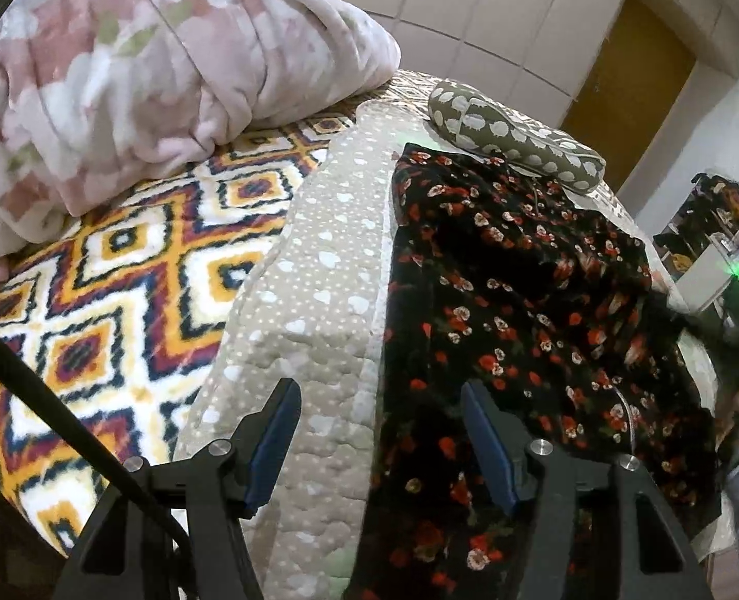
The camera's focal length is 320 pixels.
how far is it the spot at (631, 169) to the spot at (549, 212)
[A] 475.1 cm
[B] 319.4 cm
[C] 706.5 cm
Answer: B
Need to know the nearer one: the spot at (631, 169) or the spot at (174, 155).
[A] the spot at (174, 155)
[B] the spot at (631, 169)
Answer: A
From where this photo was taken, how far away is the spot at (549, 212)?
[A] 29.4 cm
[B] 45.2 cm
Answer: B
Depth estimate for the spot at (495, 93), please.
[A] 298.6 cm
[B] 171.6 cm
[C] 519.7 cm
Answer: B
